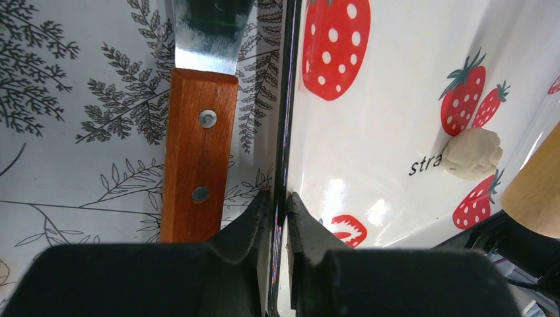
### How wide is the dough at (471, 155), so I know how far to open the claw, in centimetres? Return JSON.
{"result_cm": 4.1}

